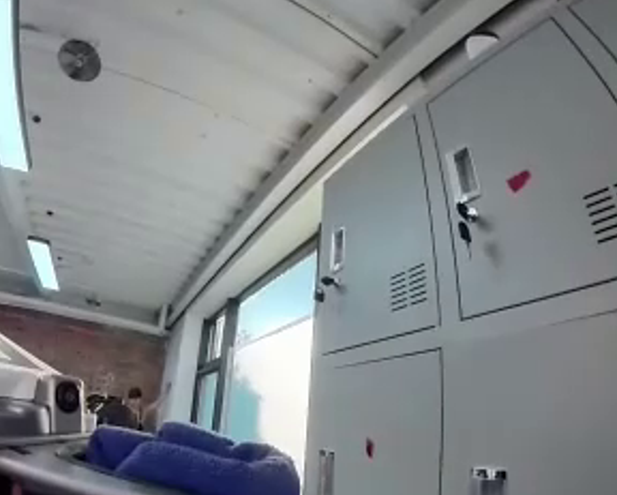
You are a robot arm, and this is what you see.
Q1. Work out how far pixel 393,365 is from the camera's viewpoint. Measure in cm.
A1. roughly 44.7 cm

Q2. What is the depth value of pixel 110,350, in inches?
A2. roughly 136.0 in

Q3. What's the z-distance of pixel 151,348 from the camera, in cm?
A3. roughly 373.5 cm

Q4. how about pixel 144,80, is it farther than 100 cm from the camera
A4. yep

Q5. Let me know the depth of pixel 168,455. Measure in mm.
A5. roughly 99 mm

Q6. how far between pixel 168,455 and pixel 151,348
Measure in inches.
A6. roughly 168.7 in

